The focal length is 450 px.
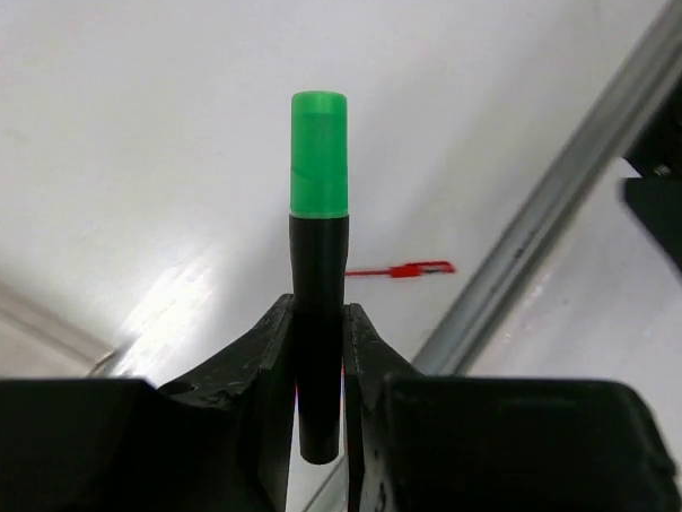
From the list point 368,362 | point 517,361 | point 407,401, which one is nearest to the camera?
point 407,401

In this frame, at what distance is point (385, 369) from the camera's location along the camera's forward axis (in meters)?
0.09

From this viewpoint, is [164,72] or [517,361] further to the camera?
[517,361]

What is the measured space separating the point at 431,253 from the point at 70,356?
324 millimetres

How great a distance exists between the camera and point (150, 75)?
0.37 m

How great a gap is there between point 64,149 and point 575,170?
49.3 centimetres

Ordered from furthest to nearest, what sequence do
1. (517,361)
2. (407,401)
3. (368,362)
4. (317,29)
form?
1. (517,361)
2. (317,29)
3. (368,362)
4. (407,401)

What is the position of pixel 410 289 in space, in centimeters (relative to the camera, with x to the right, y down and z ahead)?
(6.6, 3.2, 42.1)

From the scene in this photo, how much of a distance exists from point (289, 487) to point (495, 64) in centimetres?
47.3

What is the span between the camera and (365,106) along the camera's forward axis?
418 mm

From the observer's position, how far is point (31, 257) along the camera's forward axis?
345 millimetres

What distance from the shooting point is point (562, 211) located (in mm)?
474

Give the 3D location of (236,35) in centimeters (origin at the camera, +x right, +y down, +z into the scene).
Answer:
(-9.3, -19.5, 39.2)

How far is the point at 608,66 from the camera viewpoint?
490 mm

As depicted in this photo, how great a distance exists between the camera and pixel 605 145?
1.610 ft

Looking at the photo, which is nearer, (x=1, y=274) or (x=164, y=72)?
(x=1, y=274)

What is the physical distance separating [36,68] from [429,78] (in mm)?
342

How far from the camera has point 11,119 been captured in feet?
1.13

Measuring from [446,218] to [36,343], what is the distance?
1.210ft

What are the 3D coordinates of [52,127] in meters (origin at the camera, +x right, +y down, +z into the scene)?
(-0.232, -0.103, 0.352)

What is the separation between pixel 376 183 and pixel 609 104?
0.965ft

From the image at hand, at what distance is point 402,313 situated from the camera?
16.44 inches
